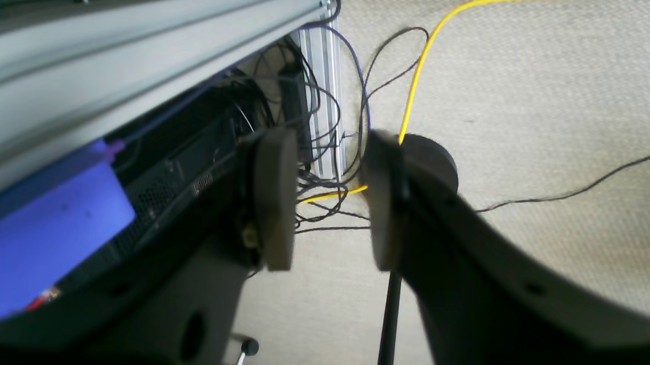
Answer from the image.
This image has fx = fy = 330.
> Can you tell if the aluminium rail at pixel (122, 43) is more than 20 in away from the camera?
No
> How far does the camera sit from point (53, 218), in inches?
6.0
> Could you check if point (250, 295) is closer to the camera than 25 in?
No
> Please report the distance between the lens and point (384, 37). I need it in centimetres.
60.2
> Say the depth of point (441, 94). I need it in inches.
25.0
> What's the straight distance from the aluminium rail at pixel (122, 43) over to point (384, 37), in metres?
0.502
